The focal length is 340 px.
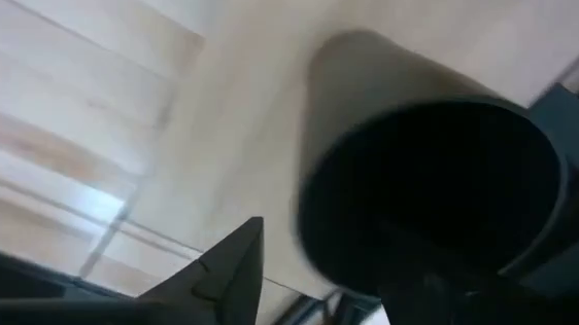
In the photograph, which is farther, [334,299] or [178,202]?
[334,299]

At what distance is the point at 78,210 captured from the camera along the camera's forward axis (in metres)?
0.324

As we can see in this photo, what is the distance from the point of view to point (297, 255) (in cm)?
29.2

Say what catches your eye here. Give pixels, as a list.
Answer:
- black cup [437, 179]

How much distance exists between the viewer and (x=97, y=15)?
0.232 m

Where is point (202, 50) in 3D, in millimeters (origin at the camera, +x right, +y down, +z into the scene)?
(-52, -67, 200)

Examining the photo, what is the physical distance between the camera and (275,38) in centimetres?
19.5

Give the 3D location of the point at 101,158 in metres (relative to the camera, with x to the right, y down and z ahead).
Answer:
(-0.167, -0.003, 0.292)

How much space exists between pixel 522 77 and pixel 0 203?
0.455 m

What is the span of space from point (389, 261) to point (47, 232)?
380mm

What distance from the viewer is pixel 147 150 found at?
0.287 meters

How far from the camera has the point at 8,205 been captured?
0.322 metres

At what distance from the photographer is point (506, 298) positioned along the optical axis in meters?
0.055

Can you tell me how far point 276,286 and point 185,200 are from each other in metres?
0.177

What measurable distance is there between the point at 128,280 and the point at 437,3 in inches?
15.64

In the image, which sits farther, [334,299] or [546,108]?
[334,299]

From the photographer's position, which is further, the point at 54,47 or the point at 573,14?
the point at 54,47

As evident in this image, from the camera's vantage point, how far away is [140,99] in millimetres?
262
